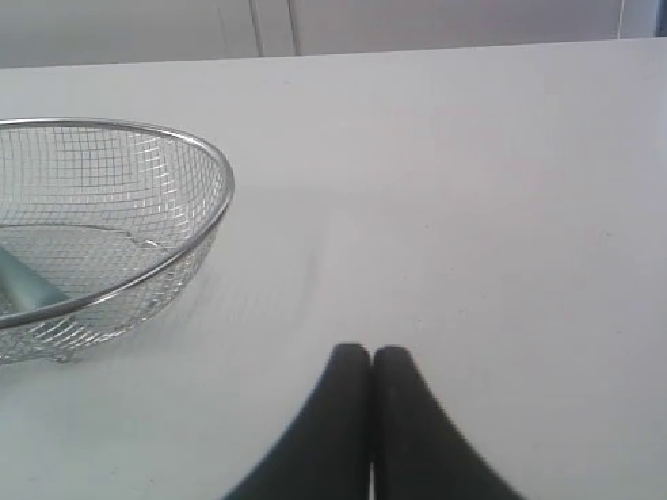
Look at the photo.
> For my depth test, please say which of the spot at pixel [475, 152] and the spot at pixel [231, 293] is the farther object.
The spot at pixel [475, 152]
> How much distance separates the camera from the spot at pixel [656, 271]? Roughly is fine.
Approx. 38 cm
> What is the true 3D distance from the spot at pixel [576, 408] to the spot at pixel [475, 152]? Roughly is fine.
Approx. 25 cm
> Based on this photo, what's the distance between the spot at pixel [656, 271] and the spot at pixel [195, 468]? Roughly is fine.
Approx. 27 cm
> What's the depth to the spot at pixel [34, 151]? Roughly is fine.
Approx. 49 cm
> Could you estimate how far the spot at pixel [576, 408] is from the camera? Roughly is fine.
Approx. 31 cm
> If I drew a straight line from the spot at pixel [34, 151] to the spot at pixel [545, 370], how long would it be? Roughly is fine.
Approx. 38 cm
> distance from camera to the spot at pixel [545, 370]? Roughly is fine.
Approx. 33 cm
